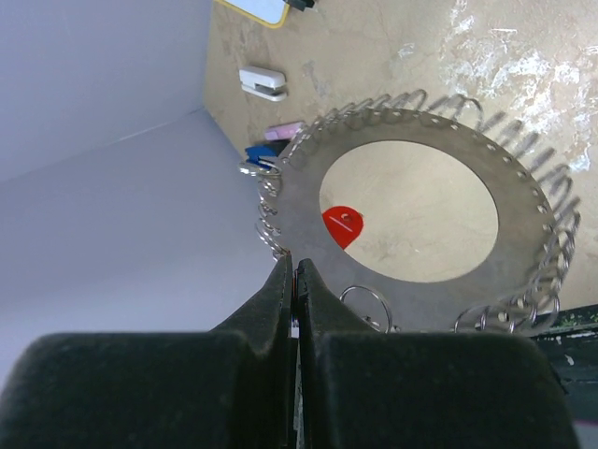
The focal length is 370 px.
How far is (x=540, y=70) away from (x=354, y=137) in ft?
0.790

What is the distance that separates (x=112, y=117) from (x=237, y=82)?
0.890 feet

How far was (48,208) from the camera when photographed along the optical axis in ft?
2.367

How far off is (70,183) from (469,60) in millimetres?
761

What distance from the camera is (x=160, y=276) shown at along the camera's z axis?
0.738 meters

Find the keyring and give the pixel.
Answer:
[523, 235]

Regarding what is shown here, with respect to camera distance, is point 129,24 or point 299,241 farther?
point 129,24

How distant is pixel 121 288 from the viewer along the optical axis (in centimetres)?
70.8

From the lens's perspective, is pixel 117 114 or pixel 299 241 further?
pixel 117 114

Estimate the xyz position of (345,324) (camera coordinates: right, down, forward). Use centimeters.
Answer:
(0.9, 2.1, 8.3)

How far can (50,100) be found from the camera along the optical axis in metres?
0.620

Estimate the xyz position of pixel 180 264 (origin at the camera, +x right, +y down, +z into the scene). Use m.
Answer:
(-0.258, 0.072, 0.759)

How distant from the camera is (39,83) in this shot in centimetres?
58.2

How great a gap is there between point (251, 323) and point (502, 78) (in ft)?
1.219

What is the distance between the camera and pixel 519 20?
0.313 m

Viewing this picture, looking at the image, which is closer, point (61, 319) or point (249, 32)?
point (249, 32)

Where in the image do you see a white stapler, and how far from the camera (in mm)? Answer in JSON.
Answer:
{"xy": [263, 83], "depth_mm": 600}

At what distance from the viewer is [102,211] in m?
0.751

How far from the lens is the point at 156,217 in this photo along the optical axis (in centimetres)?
78.0
